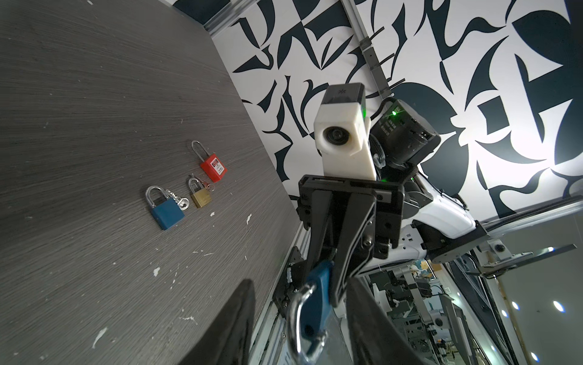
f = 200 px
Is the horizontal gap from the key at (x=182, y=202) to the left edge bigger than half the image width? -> no
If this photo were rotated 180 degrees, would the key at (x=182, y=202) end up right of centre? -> yes
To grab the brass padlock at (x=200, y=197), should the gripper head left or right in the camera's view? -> left
